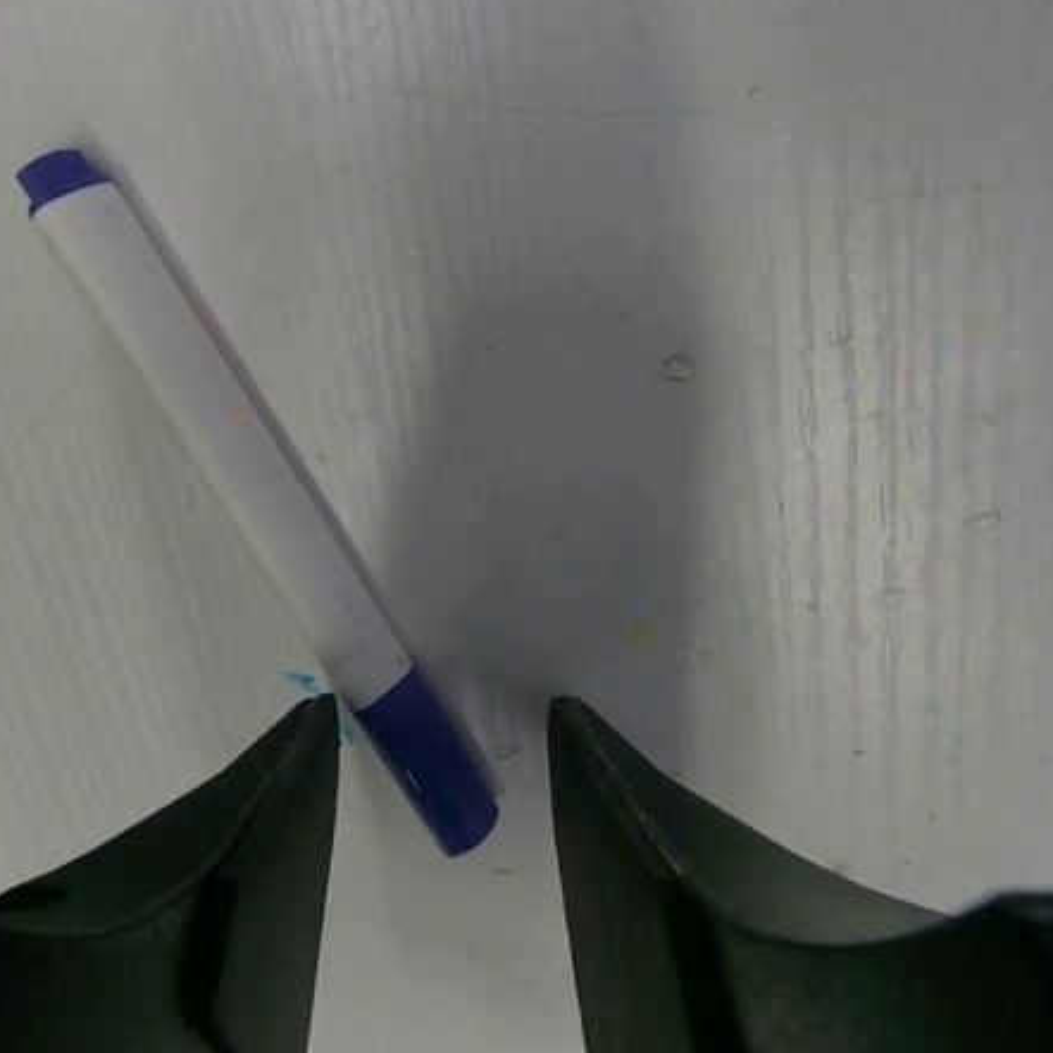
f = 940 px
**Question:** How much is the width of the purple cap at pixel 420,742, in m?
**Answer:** 0.013 m

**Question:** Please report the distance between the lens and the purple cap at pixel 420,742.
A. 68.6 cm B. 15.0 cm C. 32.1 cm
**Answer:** B. 15.0 cm

